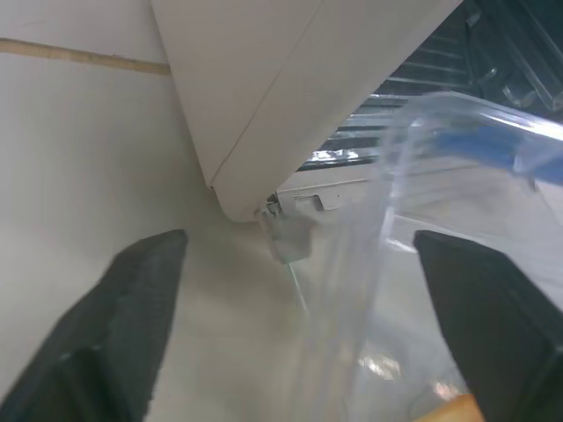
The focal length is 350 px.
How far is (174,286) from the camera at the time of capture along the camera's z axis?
89 millimetres

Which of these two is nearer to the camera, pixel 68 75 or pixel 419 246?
pixel 419 246

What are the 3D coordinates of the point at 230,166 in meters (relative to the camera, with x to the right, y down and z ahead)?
(-0.019, -0.017, 0.128)

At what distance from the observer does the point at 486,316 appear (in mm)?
70

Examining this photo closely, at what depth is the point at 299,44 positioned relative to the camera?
87mm

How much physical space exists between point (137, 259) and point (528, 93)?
0.319m

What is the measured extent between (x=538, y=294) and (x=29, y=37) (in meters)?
0.215

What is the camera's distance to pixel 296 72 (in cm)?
9.1

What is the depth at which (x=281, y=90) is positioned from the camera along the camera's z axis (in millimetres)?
97

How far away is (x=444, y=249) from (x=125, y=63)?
0.172 m

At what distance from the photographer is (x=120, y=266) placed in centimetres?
7.1

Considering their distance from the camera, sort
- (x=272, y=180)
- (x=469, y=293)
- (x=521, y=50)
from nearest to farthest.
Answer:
(x=469, y=293)
(x=272, y=180)
(x=521, y=50)

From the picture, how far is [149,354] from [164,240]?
26 mm

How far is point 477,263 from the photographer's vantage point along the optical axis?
0.075 meters

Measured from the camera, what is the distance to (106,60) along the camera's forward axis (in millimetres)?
172

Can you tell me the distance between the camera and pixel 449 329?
8.4 cm

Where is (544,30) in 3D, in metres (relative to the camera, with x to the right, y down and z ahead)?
(0.206, -0.143, 0.269)

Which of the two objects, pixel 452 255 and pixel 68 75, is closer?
pixel 452 255

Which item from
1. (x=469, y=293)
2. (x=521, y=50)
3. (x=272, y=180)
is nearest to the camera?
(x=469, y=293)

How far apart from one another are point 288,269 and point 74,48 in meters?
0.150

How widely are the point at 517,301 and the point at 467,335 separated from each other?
0.017 m

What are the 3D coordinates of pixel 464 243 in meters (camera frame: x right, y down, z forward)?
(0.045, 0.008, 0.086)

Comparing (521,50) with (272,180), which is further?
(521,50)
